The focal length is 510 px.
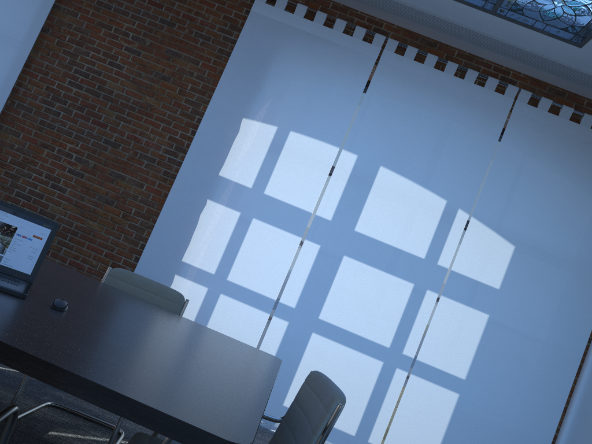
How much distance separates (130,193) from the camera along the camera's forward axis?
488 cm

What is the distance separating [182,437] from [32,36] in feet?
16.5

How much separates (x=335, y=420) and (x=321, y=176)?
3198 millimetres

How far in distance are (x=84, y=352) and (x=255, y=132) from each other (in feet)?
11.9

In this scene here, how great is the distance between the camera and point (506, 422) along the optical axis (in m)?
4.52

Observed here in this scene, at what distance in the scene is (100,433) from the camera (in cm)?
302

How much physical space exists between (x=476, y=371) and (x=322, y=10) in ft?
12.3

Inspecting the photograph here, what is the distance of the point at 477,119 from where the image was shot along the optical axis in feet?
15.8

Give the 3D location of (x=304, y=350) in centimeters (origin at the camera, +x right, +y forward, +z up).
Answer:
(8, 462, -97)

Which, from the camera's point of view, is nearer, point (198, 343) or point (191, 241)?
point (198, 343)

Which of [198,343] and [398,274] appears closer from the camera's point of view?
[198,343]

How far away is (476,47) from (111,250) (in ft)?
13.0

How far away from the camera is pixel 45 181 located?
4905 millimetres

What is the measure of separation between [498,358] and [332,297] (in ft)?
5.17

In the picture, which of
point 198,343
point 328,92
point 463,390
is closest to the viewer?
point 198,343

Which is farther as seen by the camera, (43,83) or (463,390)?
(43,83)

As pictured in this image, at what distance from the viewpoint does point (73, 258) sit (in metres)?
4.82

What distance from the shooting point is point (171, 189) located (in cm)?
480

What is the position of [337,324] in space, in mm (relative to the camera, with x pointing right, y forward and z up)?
(380, 4641, -739)

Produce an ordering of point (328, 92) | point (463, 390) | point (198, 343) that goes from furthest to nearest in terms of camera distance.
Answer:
point (328, 92) > point (463, 390) > point (198, 343)

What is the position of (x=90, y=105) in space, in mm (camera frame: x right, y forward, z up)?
(-1996, 4975, 1330)

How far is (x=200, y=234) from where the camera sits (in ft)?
15.6

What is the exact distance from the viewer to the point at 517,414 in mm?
4530
